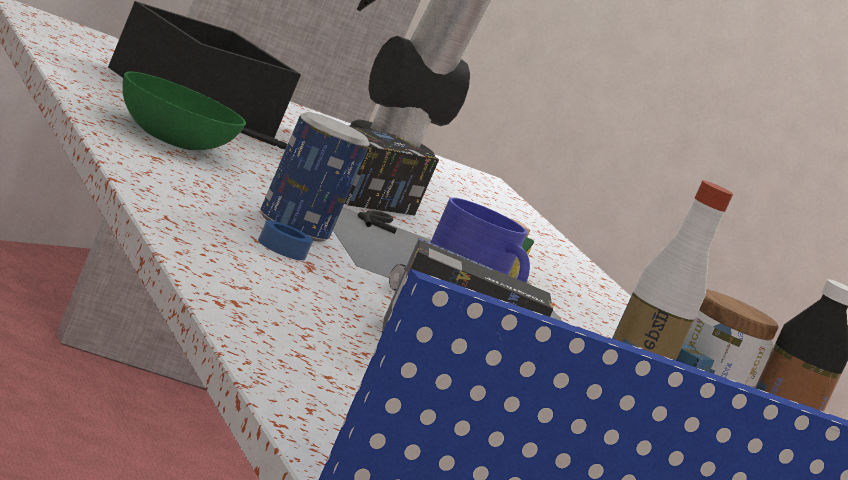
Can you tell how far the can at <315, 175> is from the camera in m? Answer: 2.56
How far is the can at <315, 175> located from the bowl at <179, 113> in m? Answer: 0.22
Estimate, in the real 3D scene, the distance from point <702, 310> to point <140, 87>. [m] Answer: 0.72
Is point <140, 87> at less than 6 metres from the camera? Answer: yes
